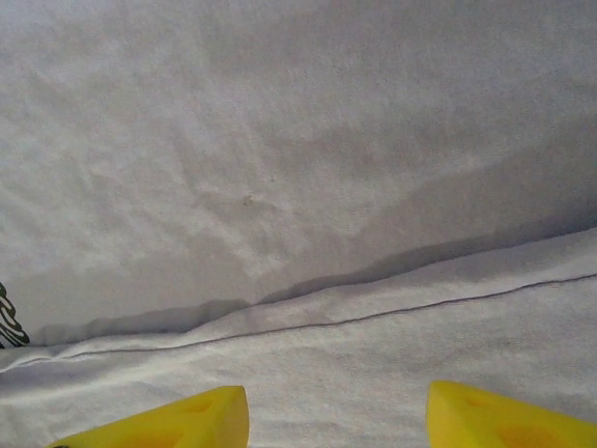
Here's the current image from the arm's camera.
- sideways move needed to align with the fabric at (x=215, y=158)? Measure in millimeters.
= left: 48
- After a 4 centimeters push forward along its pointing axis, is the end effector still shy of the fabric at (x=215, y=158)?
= yes
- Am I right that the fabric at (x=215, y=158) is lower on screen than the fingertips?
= no
